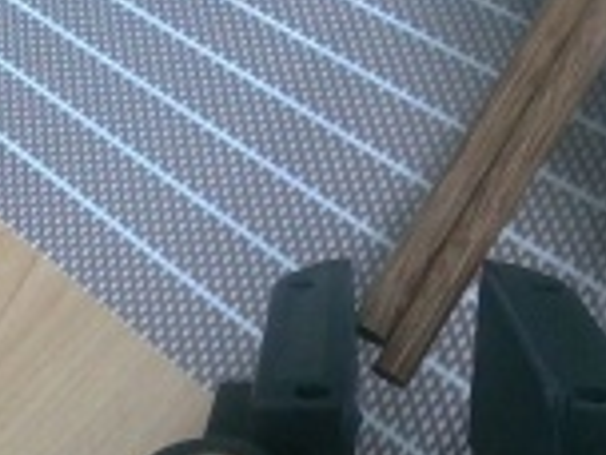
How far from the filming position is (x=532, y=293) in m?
0.094

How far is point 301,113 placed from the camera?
0.161 m

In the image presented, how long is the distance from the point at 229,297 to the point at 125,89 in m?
0.052

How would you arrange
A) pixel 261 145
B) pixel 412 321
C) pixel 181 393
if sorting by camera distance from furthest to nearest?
pixel 261 145, pixel 181 393, pixel 412 321

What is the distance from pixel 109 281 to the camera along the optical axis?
0.500ft

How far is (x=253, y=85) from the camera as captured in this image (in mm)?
167

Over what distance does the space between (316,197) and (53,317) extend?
0.050 metres

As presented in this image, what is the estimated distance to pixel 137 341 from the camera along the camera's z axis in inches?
5.72

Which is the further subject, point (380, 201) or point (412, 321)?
point (380, 201)

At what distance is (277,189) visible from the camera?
154 mm

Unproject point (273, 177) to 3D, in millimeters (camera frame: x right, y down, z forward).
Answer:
(-5, -9, 156)

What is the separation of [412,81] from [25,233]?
76 mm

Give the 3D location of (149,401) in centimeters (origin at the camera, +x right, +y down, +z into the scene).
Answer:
(-2.5, 2.8, 13.9)

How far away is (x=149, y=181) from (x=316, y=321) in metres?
0.077

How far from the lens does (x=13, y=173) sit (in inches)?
6.64

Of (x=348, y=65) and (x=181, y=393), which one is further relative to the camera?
(x=348, y=65)

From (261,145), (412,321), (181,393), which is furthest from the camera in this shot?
(261,145)

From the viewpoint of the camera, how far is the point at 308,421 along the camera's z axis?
76 millimetres

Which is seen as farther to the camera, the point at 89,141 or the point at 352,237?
the point at 89,141

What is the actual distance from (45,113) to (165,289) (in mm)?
49

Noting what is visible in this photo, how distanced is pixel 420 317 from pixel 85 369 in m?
0.068

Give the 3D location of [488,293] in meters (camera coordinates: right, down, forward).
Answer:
(0.021, 0.008, 0.097)

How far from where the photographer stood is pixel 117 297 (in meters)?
0.150
